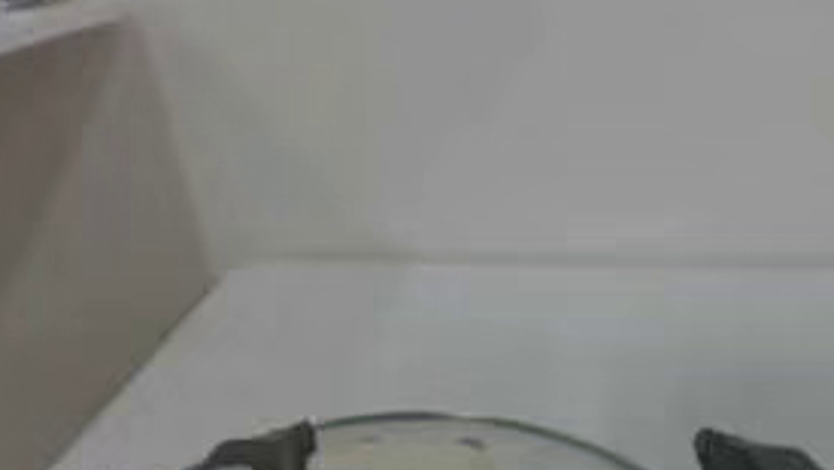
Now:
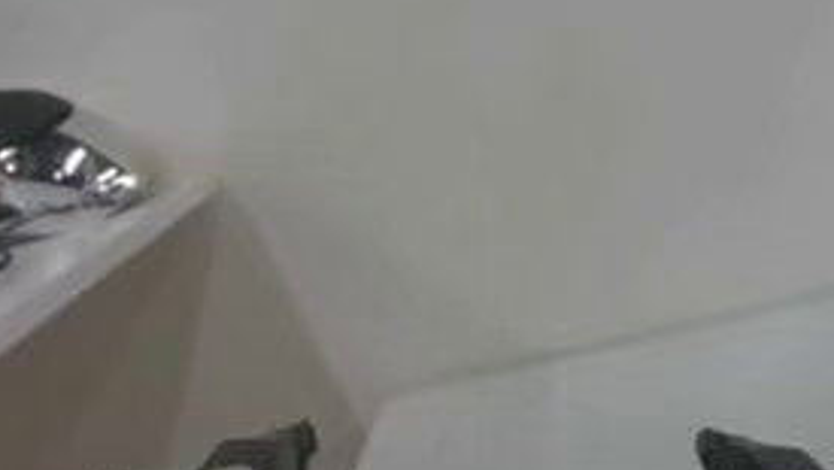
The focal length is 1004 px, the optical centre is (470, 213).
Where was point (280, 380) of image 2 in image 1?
[141, 217]
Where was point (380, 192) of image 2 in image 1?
[280, 60]
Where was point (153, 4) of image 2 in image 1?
out of view
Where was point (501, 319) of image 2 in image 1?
[366, 210]
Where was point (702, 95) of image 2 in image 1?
[602, 47]
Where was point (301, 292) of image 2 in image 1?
[182, 137]
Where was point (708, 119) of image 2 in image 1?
[602, 71]
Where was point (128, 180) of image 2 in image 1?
out of view
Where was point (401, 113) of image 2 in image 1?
out of view
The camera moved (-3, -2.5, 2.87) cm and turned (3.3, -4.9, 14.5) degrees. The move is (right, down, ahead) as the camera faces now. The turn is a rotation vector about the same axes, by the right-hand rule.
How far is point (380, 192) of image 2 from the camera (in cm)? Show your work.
Match in image 1: (280, 60)
Lens distortion: small
With the camera's turn undone = (280, 60) rotated by (-3.3, 4.9, -14.5) degrees = (343, 160)
Shift in x = 343 − 380 = -37 px
Pixels from centre = 343 − 470 = -127 px
Depth = (focal length × move right − pixels from centre × move ahead) ÷ shift = (1004 × (-3) − (-127) × 2.87) ÷ (-37) = (-3012 − (-364.49)) ÷ (-37) = -2647.51 ÷ (-37) = 71.6 cm
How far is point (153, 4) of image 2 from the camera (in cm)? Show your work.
Match in image 1: out of view, so can't triangulate
Depth by eye ≈ 72.0 cm
